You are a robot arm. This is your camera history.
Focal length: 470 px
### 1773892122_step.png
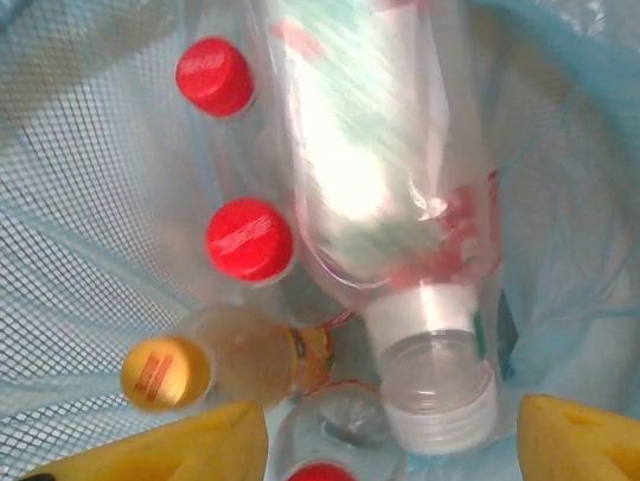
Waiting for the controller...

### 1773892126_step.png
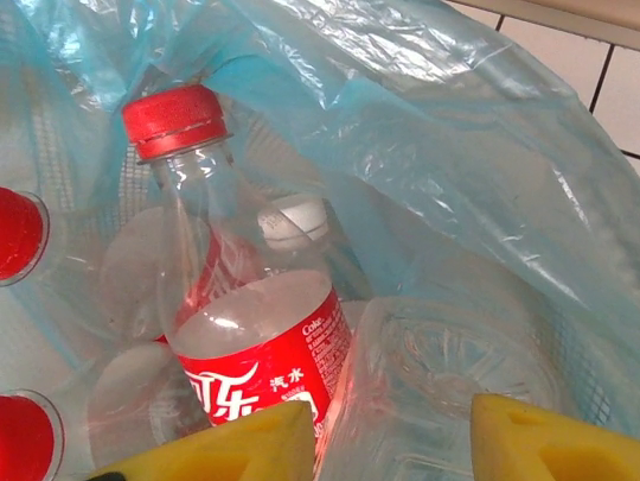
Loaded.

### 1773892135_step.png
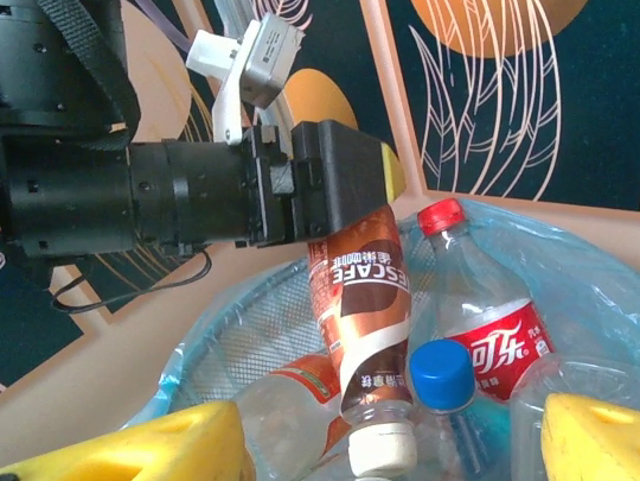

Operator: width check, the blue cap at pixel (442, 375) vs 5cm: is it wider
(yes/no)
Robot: no
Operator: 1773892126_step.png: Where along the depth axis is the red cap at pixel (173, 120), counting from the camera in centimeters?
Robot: 14cm
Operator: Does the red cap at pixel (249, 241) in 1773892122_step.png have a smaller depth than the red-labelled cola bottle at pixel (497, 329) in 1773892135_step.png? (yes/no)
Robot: yes
